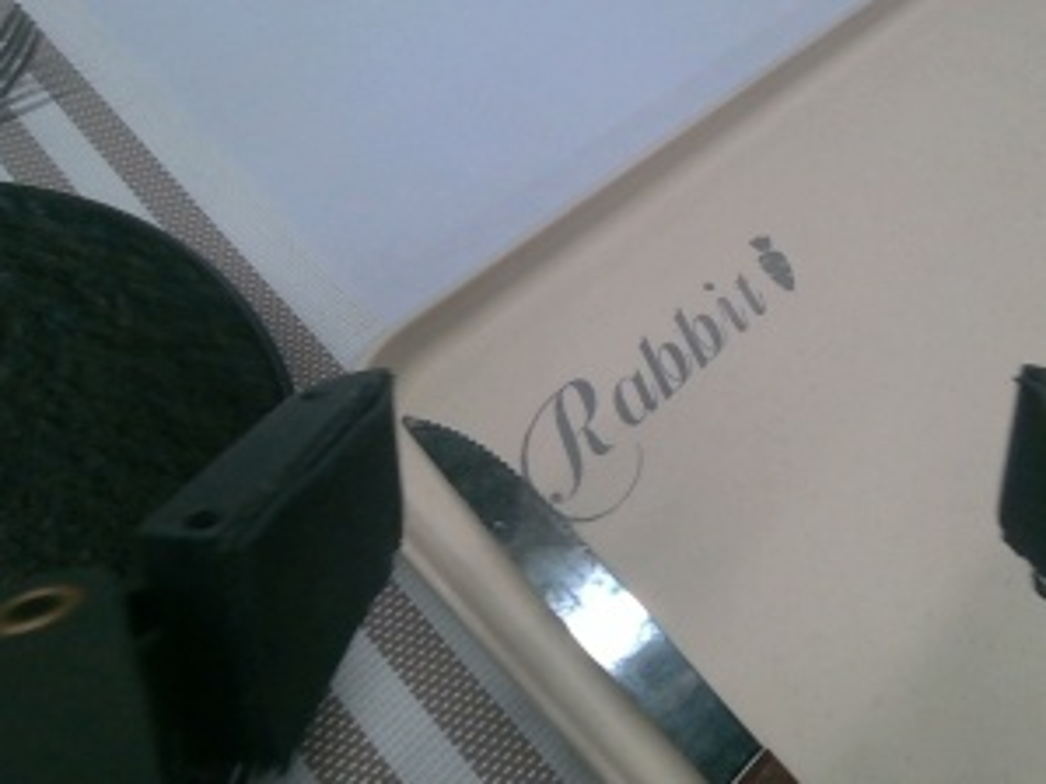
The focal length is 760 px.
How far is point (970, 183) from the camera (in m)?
0.24
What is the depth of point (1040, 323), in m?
0.21
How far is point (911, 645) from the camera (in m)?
0.17
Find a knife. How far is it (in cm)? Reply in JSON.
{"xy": [592, 603], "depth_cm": 16.6}
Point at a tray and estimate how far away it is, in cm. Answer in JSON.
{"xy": [1033, 180], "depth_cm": 24.3}
